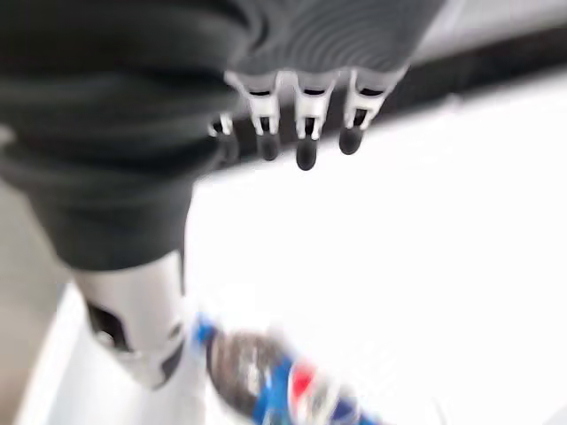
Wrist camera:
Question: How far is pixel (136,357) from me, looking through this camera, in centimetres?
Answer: I'd say 13.9 centimetres.

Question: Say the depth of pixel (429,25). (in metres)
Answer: Its depth is about 0.054 metres.

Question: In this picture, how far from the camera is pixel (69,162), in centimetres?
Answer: Close to 5.1 centimetres.

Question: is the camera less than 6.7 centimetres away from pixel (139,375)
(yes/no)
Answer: no

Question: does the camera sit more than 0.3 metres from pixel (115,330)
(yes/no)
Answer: no

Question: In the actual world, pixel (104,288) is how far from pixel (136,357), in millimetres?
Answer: About 52 millimetres, straight-line.

